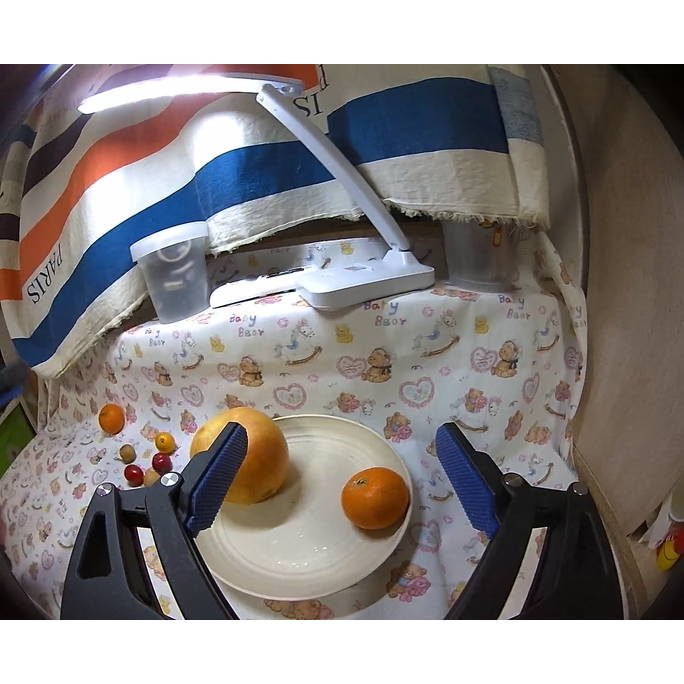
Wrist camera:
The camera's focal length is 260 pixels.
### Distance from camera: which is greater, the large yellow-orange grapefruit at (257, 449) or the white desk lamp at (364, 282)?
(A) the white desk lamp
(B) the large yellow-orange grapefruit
(A) the white desk lamp

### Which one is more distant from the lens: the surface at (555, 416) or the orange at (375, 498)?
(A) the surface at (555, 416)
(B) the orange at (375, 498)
(A) the surface at (555, 416)

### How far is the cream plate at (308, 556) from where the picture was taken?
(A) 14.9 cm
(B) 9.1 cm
(A) 14.9 cm

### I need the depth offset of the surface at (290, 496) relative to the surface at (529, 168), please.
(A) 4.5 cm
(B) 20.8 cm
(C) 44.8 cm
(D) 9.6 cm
(D) 9.6 cm

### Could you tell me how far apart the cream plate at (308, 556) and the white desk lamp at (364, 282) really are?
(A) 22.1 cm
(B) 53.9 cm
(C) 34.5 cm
(A) 22.1 cm

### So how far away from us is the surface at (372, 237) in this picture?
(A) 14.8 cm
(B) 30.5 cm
(B) 30.5 cm

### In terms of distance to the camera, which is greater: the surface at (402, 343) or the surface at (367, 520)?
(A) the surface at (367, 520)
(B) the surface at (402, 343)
(B) the surface at (402, 343)

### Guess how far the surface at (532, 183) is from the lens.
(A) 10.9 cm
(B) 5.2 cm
(A) 10.9 cm

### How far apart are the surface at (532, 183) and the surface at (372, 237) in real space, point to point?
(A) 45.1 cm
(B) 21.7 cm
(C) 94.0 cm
(B) 21.7 cm

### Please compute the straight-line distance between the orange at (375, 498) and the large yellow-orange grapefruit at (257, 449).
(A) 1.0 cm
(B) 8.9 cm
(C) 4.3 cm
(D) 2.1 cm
(B) 8.9 cm

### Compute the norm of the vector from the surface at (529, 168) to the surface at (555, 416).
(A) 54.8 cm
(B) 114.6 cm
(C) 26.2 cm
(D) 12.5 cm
(C) 26.2 cm

